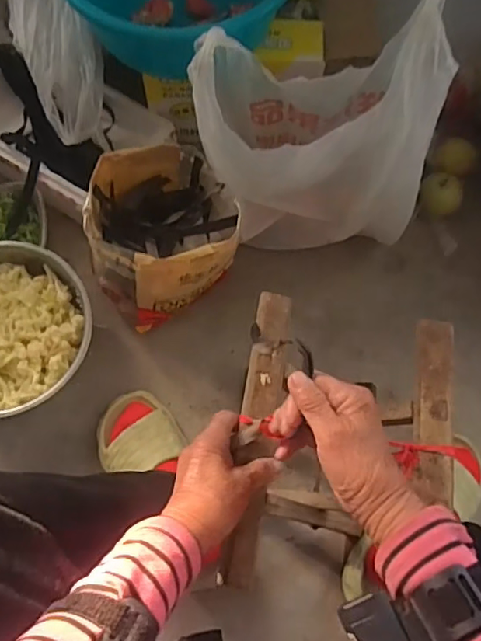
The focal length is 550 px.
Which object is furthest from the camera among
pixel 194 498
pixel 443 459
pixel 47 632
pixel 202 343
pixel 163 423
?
pixel 202 343

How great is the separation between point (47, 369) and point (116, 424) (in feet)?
0.396

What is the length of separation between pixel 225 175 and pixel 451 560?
48.9cm

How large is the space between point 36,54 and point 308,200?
0.425m

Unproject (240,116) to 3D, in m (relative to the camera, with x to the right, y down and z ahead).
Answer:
(0.000, -0.290, 0.786)

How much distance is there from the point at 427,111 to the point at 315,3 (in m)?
0.350

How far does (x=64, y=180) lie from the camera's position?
833mm

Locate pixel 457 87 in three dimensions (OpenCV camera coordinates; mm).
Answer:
(371, -400, 951)

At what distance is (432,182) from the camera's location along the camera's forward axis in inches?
34.75

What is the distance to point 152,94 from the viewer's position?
0.855 m

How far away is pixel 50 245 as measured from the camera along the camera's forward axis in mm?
836

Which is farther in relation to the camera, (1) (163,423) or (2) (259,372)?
(1) (163,423)

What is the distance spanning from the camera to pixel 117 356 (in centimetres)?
81.6

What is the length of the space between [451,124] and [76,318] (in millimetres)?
708

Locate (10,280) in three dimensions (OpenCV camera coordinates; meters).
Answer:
(-0.328, -0.056, 0.782)

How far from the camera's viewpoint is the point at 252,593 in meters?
0.722

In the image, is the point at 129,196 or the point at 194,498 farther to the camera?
the point at 129,196

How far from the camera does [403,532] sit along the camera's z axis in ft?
1.235

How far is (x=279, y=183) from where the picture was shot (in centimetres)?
67.9

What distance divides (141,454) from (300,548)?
0.245 metres

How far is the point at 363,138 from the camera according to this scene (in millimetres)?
657

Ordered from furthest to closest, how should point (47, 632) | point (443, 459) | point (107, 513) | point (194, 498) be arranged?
point (107, 513) → point (443, 459) → point (194, 498) → point (47, 632)

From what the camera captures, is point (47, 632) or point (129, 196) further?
point (129, 196)
